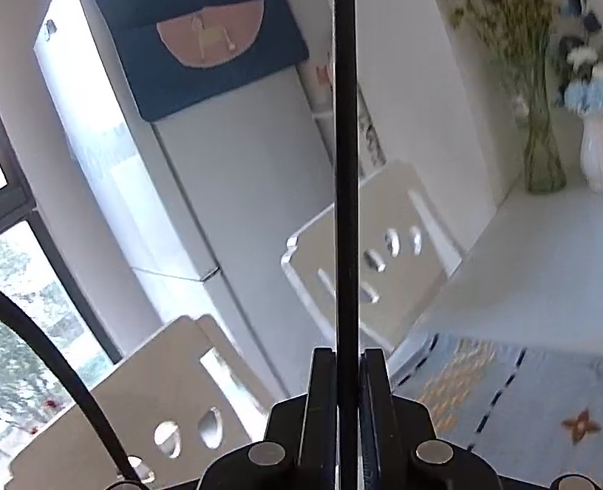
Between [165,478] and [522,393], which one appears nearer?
[522,393]

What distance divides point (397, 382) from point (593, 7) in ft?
2.545

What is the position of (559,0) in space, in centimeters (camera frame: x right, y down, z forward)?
(49.2, -48.1, 68.8)

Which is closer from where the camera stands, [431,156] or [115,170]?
[431,156]

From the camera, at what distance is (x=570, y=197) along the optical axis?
0.798m

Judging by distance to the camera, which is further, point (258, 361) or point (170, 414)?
point (258, 361)

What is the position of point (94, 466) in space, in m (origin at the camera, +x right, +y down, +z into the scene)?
(-0.259, 0.269, 0.471)

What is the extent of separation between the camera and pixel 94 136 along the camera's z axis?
1.136 m

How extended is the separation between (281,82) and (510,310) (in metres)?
0.891

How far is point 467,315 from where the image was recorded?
0.622 m

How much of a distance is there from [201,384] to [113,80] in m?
0.704

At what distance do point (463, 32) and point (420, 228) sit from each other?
0.402 meters

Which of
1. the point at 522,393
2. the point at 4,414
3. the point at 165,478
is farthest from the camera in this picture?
the point at 4,414

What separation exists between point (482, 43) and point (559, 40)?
0.533 ft

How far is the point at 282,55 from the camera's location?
3.875ft

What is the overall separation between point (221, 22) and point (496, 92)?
26.98 inches

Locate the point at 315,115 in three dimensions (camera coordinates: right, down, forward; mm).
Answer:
(37, -376, 1290)

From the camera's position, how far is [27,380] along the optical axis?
4.961ft

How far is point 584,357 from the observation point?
1.480 ft

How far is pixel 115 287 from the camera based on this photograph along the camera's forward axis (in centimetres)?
161.3

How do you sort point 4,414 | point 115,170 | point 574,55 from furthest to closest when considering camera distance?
point 4,414 > point 115,170 > point 574,55

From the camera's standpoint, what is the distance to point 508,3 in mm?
747

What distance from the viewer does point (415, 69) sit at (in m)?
0.844
